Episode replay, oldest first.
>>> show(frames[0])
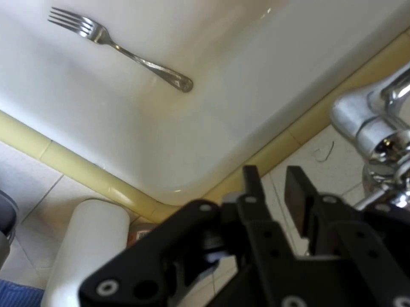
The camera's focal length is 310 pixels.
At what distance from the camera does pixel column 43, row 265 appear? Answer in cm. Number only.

46.8

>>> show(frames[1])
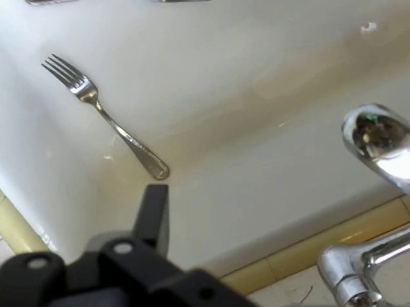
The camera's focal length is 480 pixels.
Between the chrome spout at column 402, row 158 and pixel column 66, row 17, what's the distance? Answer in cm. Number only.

43.4

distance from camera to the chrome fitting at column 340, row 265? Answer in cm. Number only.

33.4

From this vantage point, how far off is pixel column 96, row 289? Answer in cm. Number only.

11.1

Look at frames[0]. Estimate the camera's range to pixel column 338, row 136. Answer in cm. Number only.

33.6

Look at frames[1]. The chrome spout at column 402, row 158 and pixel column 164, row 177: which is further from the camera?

pixel column 164, row 177

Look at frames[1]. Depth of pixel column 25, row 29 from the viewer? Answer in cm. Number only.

54.7

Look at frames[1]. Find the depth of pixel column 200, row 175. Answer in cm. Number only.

62.5

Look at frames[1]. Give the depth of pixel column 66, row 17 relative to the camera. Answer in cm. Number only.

54.6

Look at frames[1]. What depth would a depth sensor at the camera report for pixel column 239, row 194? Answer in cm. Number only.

57.4

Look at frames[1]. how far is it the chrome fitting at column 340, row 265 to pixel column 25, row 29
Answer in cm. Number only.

43.0

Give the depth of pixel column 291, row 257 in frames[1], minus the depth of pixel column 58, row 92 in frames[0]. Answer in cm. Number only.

10.7

